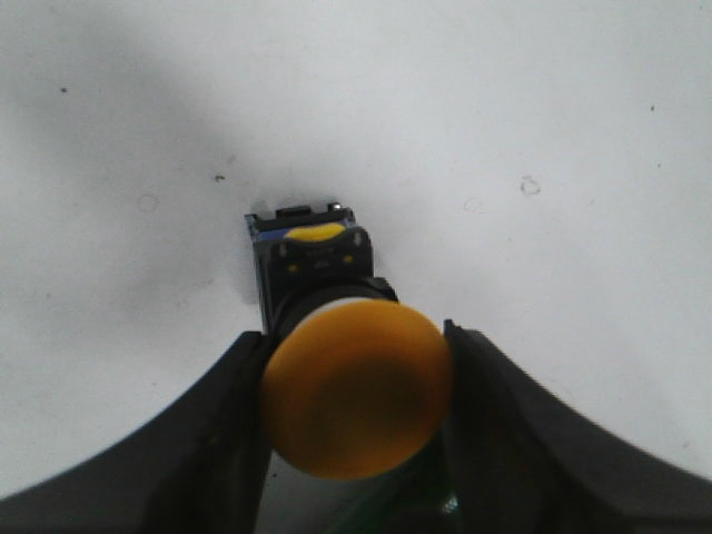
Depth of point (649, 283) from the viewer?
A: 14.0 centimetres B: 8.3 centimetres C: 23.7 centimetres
C

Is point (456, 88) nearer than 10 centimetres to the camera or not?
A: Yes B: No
B

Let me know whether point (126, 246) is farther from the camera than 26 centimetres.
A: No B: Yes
A

